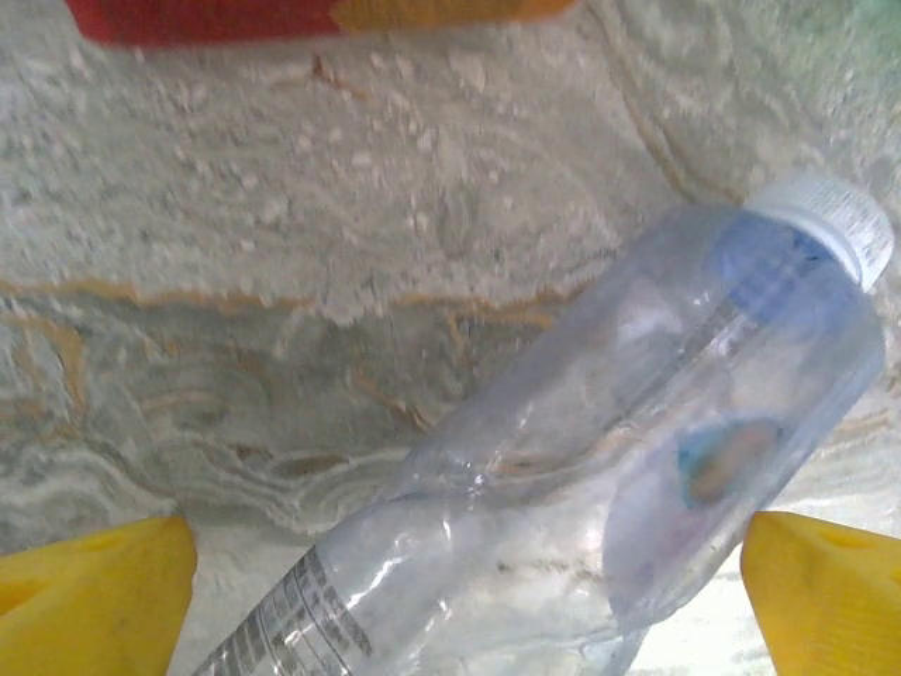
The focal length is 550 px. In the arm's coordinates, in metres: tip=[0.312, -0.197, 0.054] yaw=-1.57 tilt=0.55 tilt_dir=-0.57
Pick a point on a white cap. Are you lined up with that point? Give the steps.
White cap: at (859, 245)
Spot straight below the gripper: (465, 546)
Gap right in the picture ≈ 0.082 m
Gap up in the picture ≈ 0.054 m
Picture right, in the arm's axes = (cos(yaw), sin(yaw)) = (cos(-1.57), sin(-1.57)) = (0.001, -1.000)
Picture up, in the arm's axes = (-sin(yaw), cos(yaw)) = (1.000, 0.001)
Move = gap right · picture right + gap up · picture up = 0.082 · (0.001, -1.000) + 0.054 · (1.000, 0.001) = (0.054, -0.082) m
New position = tip + move = (0.312, -0.197) + (0.054, -0.082) = (0.366, -0.279) m
Distance to move = √(0.054² + (-0.082)²) = 0.098 m
Lined up (within 0.02 m)? 0.098 ≥ 0.02, so no
